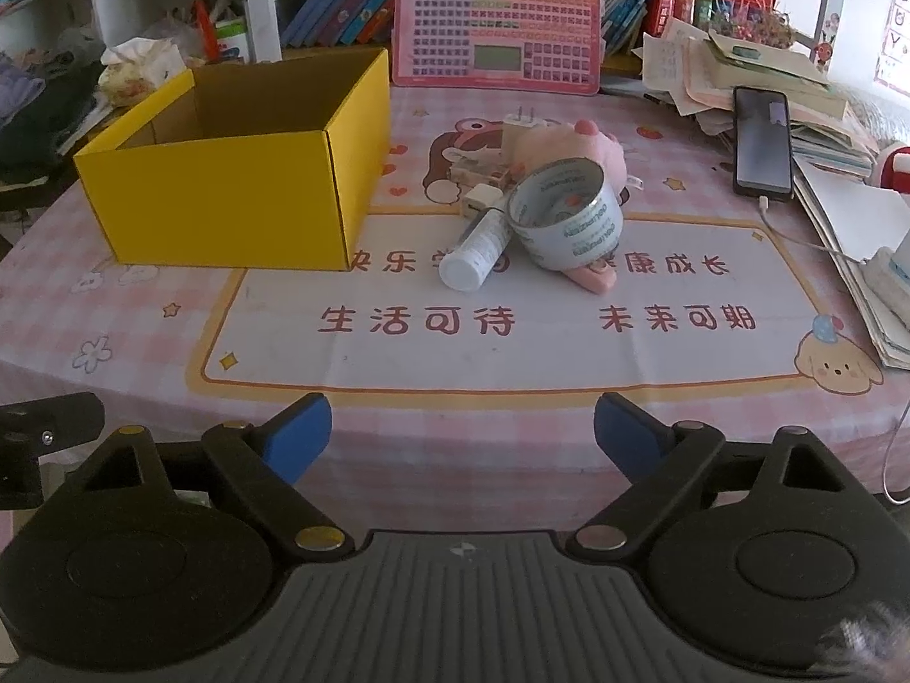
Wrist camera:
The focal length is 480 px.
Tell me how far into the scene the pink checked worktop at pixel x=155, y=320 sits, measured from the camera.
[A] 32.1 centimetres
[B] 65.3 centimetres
A
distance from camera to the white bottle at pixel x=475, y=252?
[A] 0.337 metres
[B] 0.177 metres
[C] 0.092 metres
A
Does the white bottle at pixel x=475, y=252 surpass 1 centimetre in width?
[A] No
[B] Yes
B
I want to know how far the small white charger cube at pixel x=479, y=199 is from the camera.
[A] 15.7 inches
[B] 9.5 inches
A
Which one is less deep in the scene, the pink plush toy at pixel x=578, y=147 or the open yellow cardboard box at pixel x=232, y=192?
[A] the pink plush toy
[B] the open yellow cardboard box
B
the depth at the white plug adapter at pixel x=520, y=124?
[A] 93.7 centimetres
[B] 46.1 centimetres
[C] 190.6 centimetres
B
